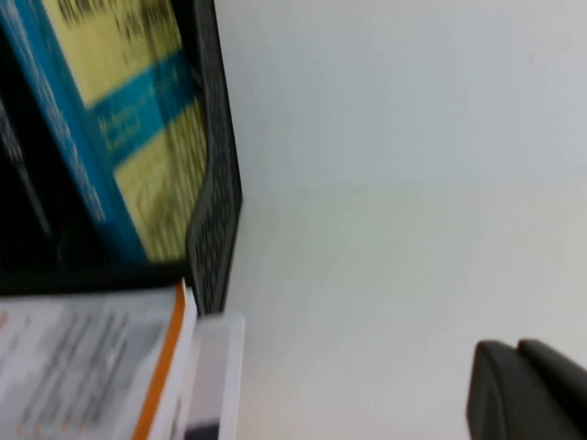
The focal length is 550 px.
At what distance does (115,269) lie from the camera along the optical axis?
0.354 metres

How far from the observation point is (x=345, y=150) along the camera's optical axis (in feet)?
1.946

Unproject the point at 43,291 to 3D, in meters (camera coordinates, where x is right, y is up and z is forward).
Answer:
(-0.157, -0.038, 0.357)

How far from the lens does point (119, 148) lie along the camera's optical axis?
0.396 meters

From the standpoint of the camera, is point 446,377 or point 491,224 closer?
point 446,377

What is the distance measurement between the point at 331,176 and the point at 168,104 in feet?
0.670

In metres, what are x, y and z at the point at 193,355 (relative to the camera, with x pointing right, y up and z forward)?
(-0.060, -0.076, 0.344)

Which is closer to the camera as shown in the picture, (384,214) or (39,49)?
(39,49)

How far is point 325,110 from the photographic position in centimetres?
57.2

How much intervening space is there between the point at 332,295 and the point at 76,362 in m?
0.211

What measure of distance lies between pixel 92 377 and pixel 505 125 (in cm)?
46.6

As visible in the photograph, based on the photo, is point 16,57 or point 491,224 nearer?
point 16,57

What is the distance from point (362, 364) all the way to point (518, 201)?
0.274 m

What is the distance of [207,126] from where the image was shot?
45.0 cm

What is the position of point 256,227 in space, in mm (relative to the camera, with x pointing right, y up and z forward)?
(-35, 4, 557)

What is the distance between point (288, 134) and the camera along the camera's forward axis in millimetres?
585

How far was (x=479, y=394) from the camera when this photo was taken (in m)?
0.112

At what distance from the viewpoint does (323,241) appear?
526 millimetres

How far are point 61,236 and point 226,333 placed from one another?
5.39 inches

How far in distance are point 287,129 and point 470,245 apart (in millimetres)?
219

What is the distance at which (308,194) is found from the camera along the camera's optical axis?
1.986 ft
